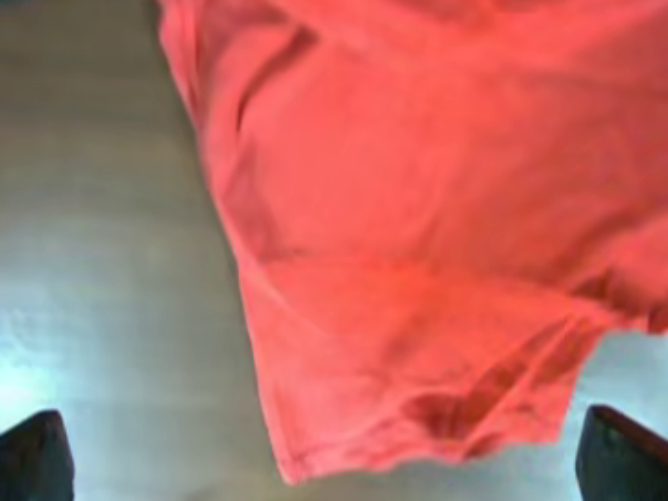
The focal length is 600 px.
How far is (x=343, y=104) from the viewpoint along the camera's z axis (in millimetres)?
317

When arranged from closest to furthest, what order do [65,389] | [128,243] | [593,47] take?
[593,47]
[128,243]
[65,389]

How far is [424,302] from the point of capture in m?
0.354

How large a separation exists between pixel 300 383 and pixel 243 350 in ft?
0.135

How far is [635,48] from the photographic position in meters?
0.302

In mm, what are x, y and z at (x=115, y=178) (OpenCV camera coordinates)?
(-123, -41, 336)

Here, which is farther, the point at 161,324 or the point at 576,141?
the point at 161,324

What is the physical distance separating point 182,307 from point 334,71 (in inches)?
6.51

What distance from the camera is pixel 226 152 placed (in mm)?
324

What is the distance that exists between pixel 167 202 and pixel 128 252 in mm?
40

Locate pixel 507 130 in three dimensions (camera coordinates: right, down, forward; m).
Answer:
(0.093, -0.064, 0.318)

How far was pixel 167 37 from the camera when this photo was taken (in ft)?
0.987

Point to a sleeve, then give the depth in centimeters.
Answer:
(420, 394), 37.3 centimeters

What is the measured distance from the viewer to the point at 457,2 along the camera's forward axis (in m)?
0.298

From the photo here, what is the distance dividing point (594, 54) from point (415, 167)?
10.7 centimetres

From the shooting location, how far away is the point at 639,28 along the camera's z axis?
298mm

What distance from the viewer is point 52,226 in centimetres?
34.7

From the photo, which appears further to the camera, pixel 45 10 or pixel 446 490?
pixel 446 490
